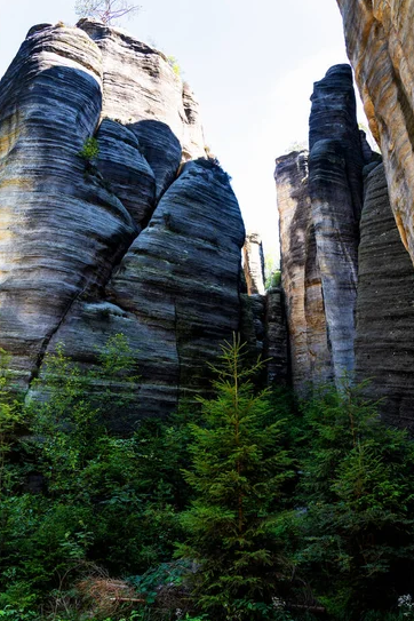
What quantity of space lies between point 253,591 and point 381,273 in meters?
8.57

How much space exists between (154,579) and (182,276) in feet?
28.6

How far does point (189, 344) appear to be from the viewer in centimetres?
1245

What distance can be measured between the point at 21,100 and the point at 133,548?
1185 cm

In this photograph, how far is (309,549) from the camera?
546 cm

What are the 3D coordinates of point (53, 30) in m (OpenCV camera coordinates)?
(-4.87, -8.86, 14.03)

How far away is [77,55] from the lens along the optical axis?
14.3 metres

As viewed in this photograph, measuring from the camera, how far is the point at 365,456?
218 inches

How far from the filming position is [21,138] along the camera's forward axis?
1177 centimetres

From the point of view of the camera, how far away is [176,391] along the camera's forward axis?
11.7 m

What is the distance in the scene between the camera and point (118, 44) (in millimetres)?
17913

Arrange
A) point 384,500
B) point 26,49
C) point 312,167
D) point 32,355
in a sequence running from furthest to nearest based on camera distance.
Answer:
point 312,167
point 26,49
point 32,355
point 384,500

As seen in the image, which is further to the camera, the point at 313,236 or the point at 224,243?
the point at 313,236

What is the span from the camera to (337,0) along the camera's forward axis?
30.5ft

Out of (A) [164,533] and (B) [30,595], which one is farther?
(A) [164,533]

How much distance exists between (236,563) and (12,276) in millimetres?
8440

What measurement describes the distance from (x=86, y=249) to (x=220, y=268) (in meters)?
4.50

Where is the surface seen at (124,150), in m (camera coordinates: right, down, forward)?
(-2.73, -5.25, 14.50)

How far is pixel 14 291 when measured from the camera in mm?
10169

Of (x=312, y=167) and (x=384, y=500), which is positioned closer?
(x=384, y=500)

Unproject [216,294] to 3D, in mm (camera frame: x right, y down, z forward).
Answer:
(300, -491, 13589)

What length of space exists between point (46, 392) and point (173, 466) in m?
3.13

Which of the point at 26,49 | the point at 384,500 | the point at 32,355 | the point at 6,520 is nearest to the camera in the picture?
the point at 384,500
